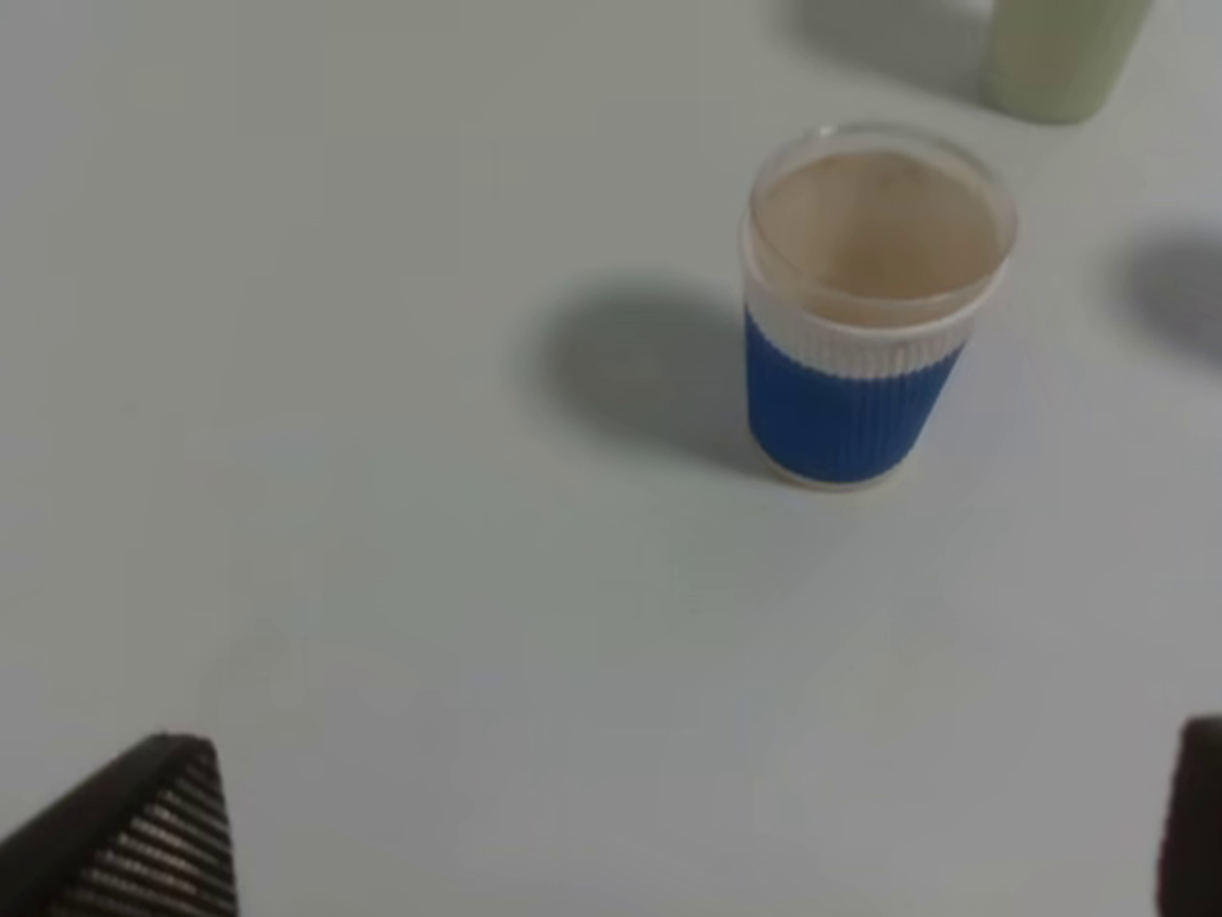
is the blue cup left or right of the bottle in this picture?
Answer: left
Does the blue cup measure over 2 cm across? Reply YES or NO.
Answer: YES.
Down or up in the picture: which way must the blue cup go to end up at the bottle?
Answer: up
